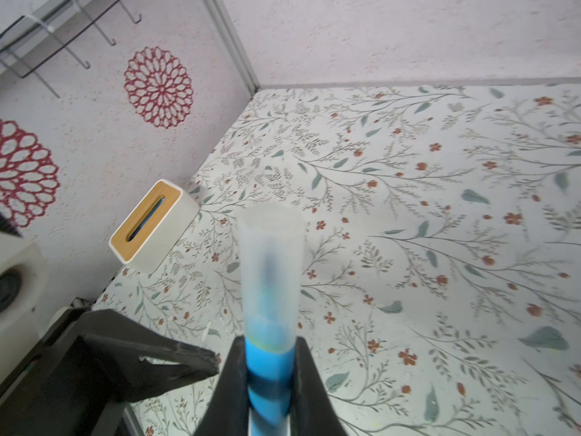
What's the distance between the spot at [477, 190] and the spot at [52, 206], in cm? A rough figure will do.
The distance from the spot at [477, 190] to the spot at [52, 206] is 76 centimetres.
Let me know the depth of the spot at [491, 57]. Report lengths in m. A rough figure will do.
The spot at [491, 57] lies at roughly 0.44 metres from the camera.
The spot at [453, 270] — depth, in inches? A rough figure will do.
The estimated depth of the spot at [453, 270] from the camera is 12 inches.
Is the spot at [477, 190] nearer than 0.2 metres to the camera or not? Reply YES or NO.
NO.
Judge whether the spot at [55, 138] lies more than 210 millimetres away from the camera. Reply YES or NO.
YES.
